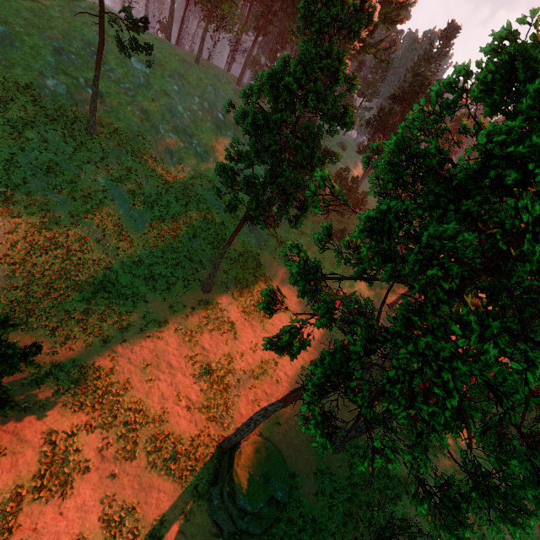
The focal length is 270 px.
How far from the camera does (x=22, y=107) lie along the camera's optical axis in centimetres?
2506

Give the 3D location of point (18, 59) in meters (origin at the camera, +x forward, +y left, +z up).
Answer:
(27.52, 25.58, 21.45)

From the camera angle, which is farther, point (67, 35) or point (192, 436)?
point (67, 35)

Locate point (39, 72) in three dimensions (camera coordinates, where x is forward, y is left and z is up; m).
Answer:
(28.09, 24.01, 20.59)

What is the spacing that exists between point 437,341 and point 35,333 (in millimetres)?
23632

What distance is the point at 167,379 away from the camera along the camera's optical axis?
2064cm

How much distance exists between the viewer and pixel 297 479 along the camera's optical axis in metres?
20.2

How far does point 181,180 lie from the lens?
34688 millimetres

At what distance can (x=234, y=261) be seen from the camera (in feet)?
104

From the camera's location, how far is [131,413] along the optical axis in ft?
59.3

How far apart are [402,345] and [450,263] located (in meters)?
3.42

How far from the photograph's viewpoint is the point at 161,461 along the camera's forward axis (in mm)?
17109

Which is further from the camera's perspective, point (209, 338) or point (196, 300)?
point (196, 300)

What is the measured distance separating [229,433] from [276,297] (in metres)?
15.5

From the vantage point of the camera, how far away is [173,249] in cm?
2775

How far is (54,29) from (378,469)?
5831 centimetres

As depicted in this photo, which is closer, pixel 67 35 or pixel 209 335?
pixel 209 335

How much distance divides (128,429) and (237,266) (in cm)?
1849

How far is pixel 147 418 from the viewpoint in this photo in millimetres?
18375

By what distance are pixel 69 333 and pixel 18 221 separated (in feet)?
33.3

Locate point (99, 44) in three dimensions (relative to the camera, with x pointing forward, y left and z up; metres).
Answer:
(23.80, 14.98, 19.89)

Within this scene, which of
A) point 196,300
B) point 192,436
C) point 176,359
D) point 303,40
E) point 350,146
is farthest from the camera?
point 350,146

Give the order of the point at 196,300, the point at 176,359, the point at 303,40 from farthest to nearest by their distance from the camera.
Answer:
the point at 196,300 > the point at 176,359 > the point at 303,40
